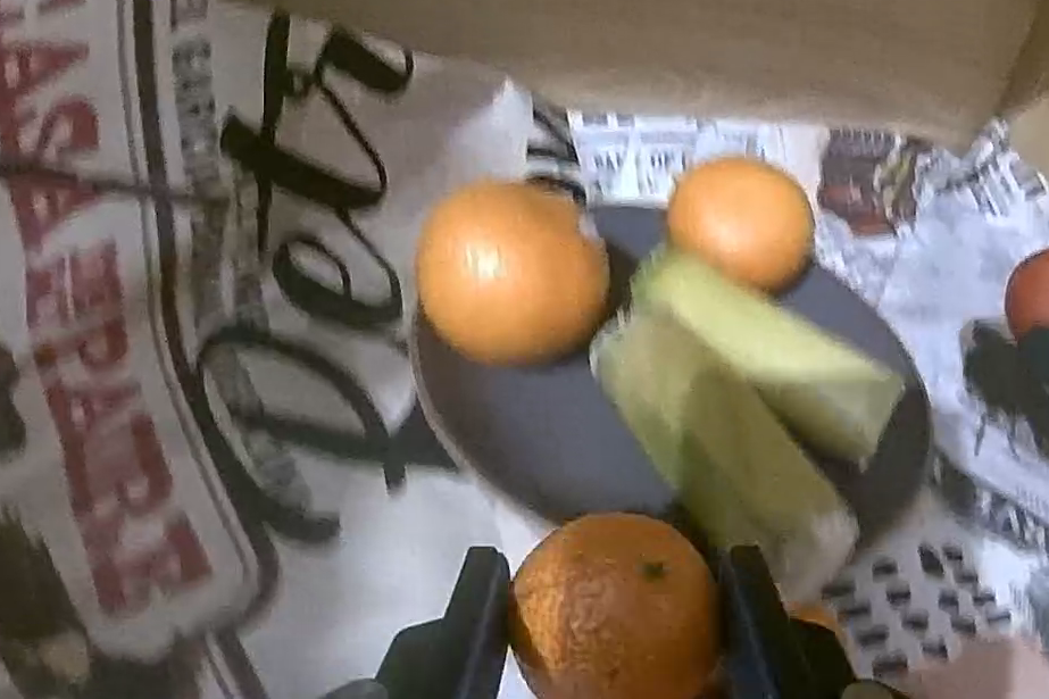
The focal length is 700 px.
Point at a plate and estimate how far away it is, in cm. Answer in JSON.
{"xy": [505, 441], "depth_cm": 21.5}
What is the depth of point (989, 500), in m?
0.25
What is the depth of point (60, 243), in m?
0.17
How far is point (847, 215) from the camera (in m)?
0.41
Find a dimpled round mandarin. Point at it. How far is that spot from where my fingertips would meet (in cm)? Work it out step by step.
Where the fingertips would meet: at (616, 569), depth ≈ 13.1 cm
Dimpled round mandarin: at (618, 620), depth ≈ 10.0 cm
Forward = object depth − fingertip depth = 10.0 − 13.1 = -3.1 cm
Right of the fingertips ≈ 0.0 cm
Down from the fingertips ≈ 0.0 cm
Distance = √(forward² + right² + down²) = √((-3.1)² + 0.0² + 0.0²) = 3.1 cm
